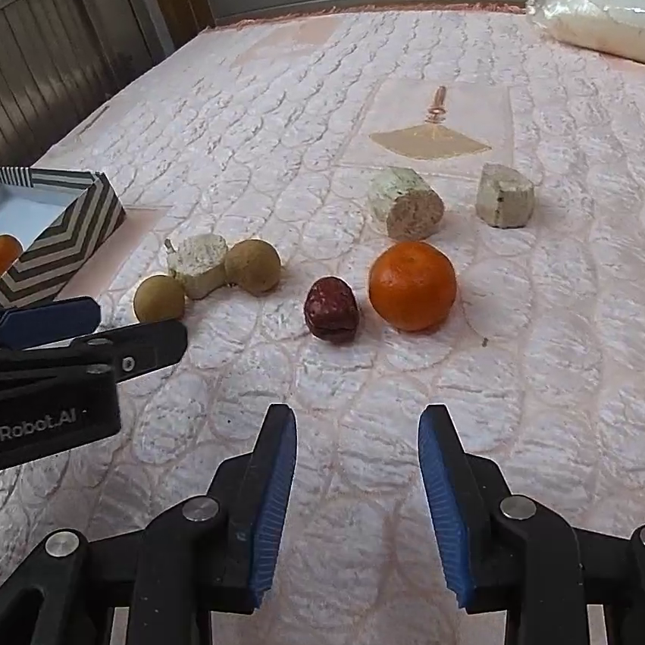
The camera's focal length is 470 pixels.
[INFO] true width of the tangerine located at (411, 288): 3.3 centimeters.
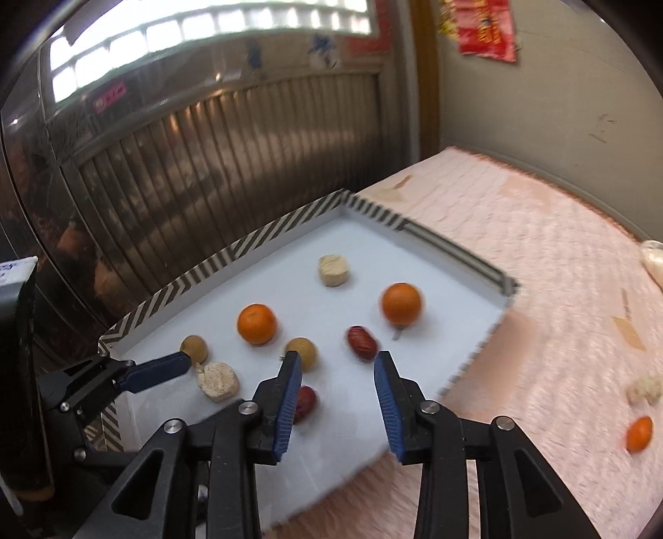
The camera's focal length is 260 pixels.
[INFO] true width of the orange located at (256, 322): 3.1 centimeters.
